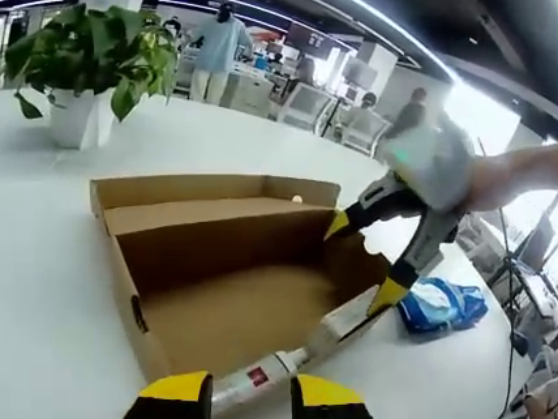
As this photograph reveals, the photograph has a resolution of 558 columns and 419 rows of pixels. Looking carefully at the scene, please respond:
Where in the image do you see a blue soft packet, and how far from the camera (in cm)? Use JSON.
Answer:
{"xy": [442, 303], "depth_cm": 38.9}

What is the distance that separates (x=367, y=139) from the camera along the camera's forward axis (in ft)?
10.05

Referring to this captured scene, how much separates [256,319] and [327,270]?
0.15 m

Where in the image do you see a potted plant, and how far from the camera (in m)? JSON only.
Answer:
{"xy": [90, 73], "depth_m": 0.332}

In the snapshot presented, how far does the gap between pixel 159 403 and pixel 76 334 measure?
0.20 meters

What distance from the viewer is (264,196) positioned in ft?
1.58

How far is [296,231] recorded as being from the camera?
349mm

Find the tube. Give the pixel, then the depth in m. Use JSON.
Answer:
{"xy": [260, 376], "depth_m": 0.199}

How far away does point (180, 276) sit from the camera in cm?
26.9

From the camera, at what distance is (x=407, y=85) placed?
4.72 m

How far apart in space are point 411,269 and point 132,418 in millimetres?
261

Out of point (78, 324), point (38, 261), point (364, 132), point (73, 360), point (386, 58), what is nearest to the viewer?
point (73, 360)

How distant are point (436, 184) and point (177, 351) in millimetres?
269

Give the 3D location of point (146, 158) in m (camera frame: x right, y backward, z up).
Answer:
(-0.254, -0.487, 0.106)

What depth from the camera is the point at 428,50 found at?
3.59 m

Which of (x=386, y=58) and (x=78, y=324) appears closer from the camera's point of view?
(x=78, y=324)

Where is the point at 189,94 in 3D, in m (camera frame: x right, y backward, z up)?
(-0.914, -2.654, 1.257)

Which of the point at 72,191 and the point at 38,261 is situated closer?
the point at 38,261

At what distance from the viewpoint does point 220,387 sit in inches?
7.06

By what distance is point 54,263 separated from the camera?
22.7 centimetres
